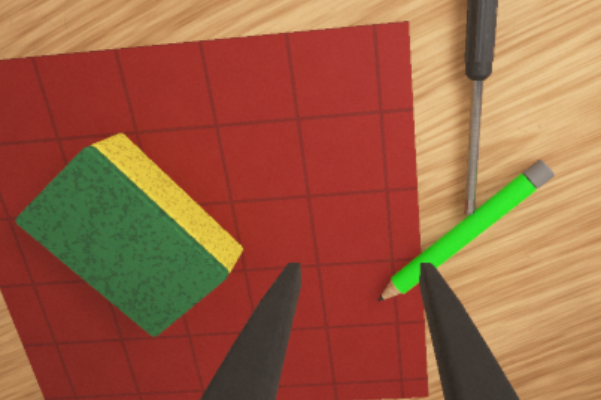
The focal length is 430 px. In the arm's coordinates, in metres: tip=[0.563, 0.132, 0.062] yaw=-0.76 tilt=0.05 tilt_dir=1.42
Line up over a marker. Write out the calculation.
Marker: pixel (472, 226)
Going straight down, the gripper lands at: (367, 139)
Offset right in the picture ~ 0.064 m
Offset up in the picture ~ -0.051 m
Picture right, in the arm's axes = (cos(yaw), sin(yaw)) = (cos(-0.76), sin(-0.76)) = (0.725, -0.689)
Picture up, in the arm's axes = (-sin(yaw), cos(yaw)) = (0.689, 0.725)
Move = offset right * picture right + offset up * picture up = 0.064 * (0.725, -0.689) + (-0.051) * (0.689, 0.725) = (0.011, -0.081) m
Target = tip + move = (0.563, 0.132) + (0.011, -0.081) = (0.574, 0.051) m
Length of the move = sqrt(0.011**2 + (-0.081)**2) = 0.082 m
Lined up before moving (within 0.02 m)? 0.082 >= 0.02, so no
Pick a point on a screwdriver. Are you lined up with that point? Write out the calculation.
Screwdriver: pixel (480, 41)
Going straight down, the gripper lands at: (367, 139)
Offset right in the picture ~ 0.059 m
Offset up in the picture ~ 0.056 m
Picture right, in the arm's axes = (cos(yaw), sin(yaw)) = (cos(-0.76), sin(-0.76)) = (0.725, -0.689)
Picture up, in the arm's axes = (-sin(yaw), cos(yaw)) = (0.689, 0.725)
Move = offset right * picture right + offset up * picture up = 0.059 * (0.725, -0.689) + 0.056 * (0.689, 0.725) = (0.081, 0.000) m
Target = tip + move = (0.563, 0.132) + (0.081, 0.000) = (0.644, 0.132) m
Length of the move = sqrt(0.081**2 + 0.000**2) = 0.081 m
Lined up (within 0.02 m)? 0.081 >= 0.02, so no
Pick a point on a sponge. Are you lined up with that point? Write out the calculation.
Sponge: pixel (131, 233)
Going straight down, the gripper lands at: (367, 139)
Offset right in the picture ~ -0.133 m
Offset up in the picture ~ -0.046 m
Picture right, in the arm's axes = (cos(yaw), sin(yaw)) = (cos(-0.76), sin(-0.76)) = (0.725, -0.689)
Picture up, in the arm's axes = (-sin(yaw), cos(yaw)) = (0.689, 0.725)
Move = offset right * picture right + offset up * picture up = -0.133 * (0.725, -0.689) + (-0.046) * (0.689, 0.725) = (-0.128, 0.058) m
Target = tip + move = (0.563, 0.132) + (-0.128, 0.058) = (0.435, 0.190) m
Length of the move = sqrt((-0.128)**2 + 0.058**2) = 0.141 m
Lined up (within 0.02 m)? 0.141 >= 0.02, so no
